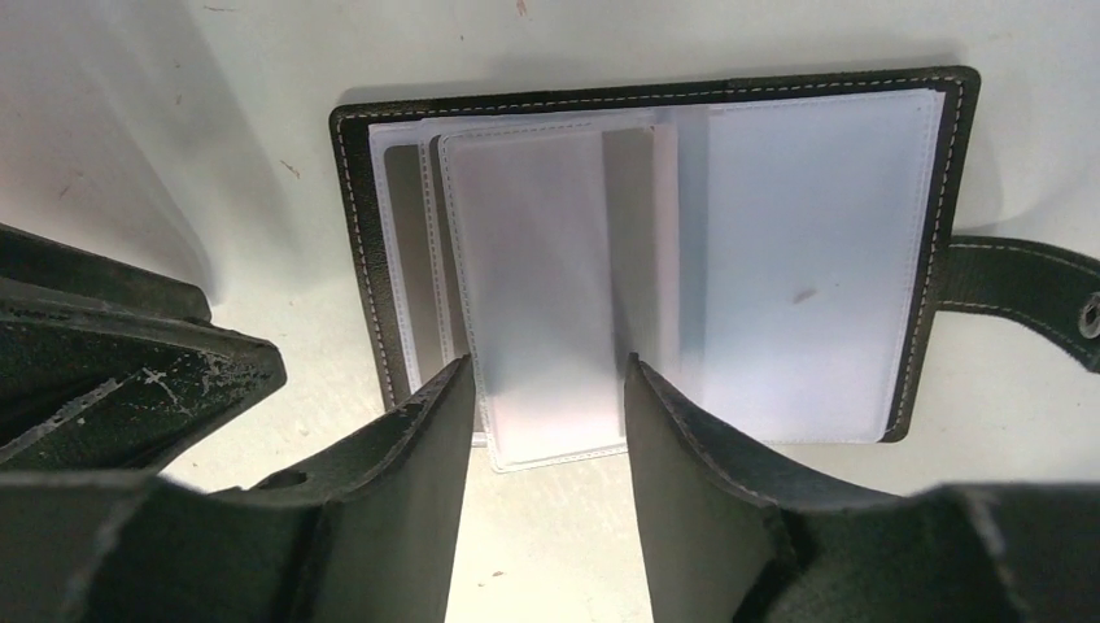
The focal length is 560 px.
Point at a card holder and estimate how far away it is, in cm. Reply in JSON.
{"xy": [697, 223], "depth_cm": 14.7}
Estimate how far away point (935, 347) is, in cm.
16.2
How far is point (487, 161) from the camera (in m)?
0.138
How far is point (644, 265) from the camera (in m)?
0.149
